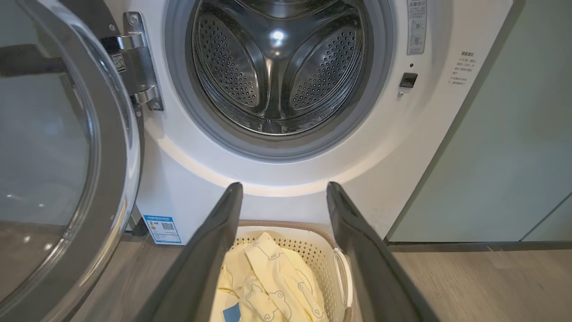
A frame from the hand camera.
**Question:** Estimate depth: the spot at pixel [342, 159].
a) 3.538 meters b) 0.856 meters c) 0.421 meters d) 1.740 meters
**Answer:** c)

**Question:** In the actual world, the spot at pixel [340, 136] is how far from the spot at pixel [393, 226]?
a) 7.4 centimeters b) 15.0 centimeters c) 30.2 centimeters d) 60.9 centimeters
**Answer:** c)

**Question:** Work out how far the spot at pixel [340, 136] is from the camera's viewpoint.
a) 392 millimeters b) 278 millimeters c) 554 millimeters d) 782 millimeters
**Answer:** a)

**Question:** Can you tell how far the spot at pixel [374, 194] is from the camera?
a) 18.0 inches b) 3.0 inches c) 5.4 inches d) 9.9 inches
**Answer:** a)

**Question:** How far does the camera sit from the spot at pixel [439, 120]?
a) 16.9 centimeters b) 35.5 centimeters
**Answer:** b)

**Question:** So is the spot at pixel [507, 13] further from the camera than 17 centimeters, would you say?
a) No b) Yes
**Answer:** b)

